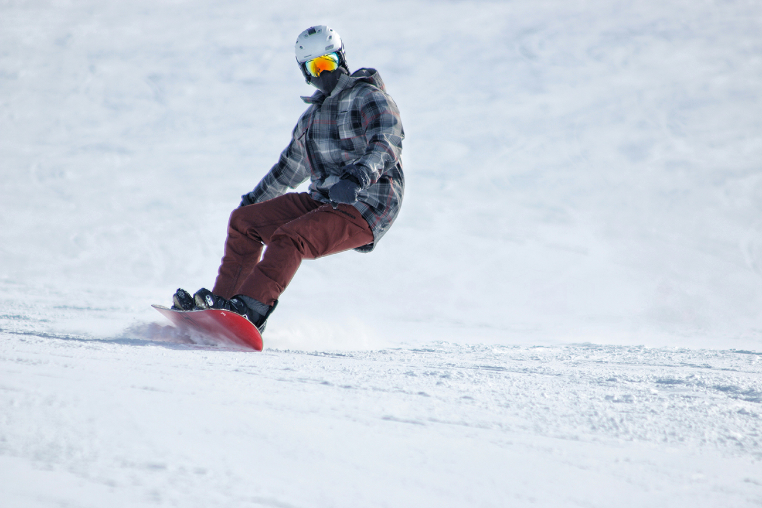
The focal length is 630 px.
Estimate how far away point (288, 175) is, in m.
3.501
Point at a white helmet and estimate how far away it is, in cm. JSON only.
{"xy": [317, 43], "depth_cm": 304.5}
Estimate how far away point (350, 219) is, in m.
2.896
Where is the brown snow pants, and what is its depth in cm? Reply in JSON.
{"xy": [283, 243], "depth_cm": 277.0}
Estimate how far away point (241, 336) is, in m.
2.617
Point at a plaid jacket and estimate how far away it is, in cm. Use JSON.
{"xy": [344, 145], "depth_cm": 305.7}
